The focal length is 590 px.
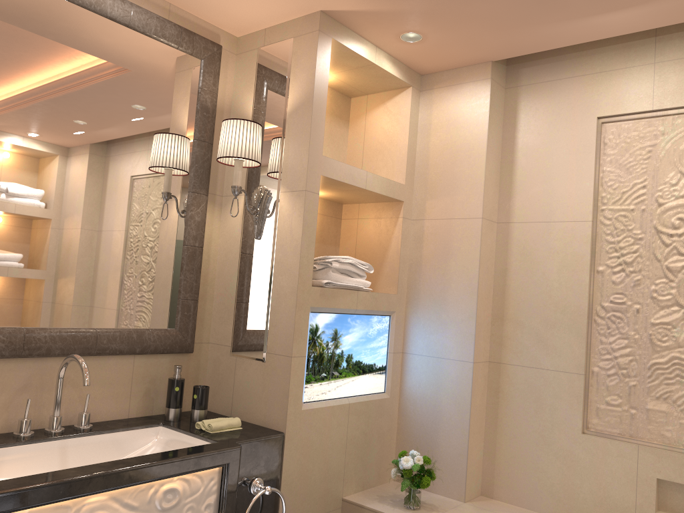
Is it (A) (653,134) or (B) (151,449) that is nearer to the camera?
(B) (151,449)

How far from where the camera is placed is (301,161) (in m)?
2.32

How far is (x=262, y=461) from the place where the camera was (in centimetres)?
213

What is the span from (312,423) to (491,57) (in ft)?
5.80

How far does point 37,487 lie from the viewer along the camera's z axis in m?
1.47

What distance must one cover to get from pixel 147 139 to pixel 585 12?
1.71 metres

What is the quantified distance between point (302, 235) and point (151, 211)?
0.60m

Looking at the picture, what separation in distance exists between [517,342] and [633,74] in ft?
4.01

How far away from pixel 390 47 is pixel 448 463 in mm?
1863

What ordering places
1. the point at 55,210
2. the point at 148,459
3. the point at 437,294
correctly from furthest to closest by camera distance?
the point at 437,294, the point at 55,210, the point at 148,459

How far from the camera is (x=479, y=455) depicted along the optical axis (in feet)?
8.72

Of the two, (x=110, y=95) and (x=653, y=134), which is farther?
(x=653, y=134)

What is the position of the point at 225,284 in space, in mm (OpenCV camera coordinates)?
(-498, 118, 2531)

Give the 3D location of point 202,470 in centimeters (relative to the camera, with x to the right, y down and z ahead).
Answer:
(-44, 68, 188)

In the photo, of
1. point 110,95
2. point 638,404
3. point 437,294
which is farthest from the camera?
point 437,294

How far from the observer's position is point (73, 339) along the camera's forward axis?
2.05 meters

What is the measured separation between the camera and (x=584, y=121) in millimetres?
2549

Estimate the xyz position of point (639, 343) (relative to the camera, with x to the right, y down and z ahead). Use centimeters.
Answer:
(118, 34, 235)

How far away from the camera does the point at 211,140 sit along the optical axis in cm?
250

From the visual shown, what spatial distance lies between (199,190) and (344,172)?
0.61 meters

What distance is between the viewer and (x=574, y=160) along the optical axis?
256cm

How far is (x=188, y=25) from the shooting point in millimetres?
2444
